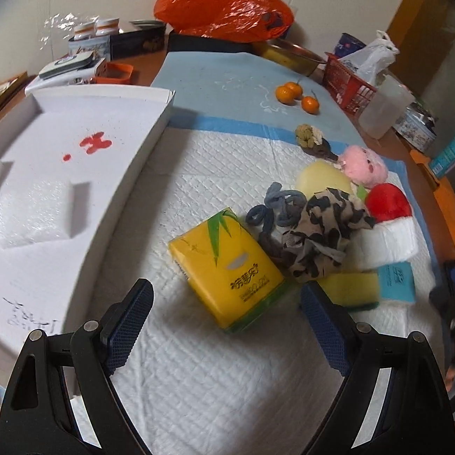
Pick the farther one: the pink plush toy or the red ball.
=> the pink plush toy
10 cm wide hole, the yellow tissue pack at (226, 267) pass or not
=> yep
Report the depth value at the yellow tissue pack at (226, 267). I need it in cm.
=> about 13.5 cm
